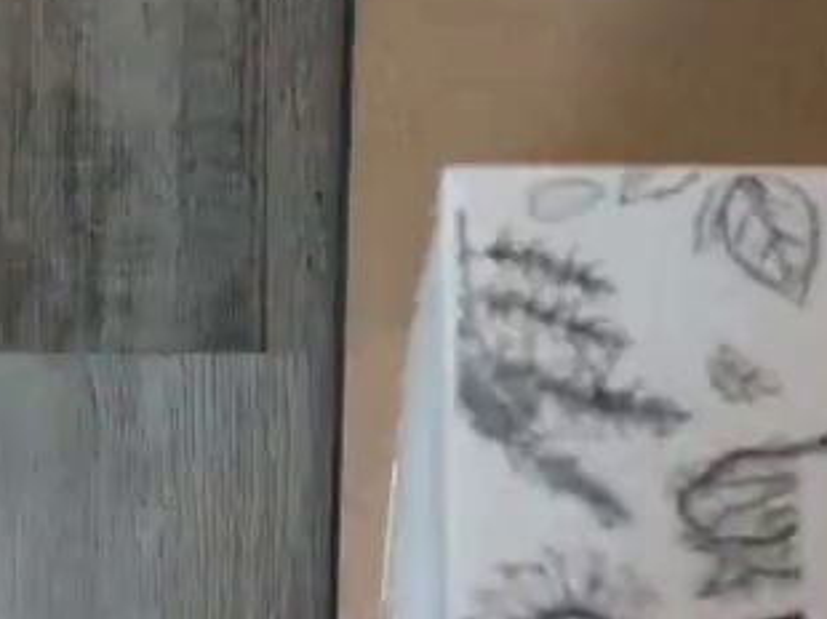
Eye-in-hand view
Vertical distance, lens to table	0.299 m
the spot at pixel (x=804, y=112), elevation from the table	0.000 m
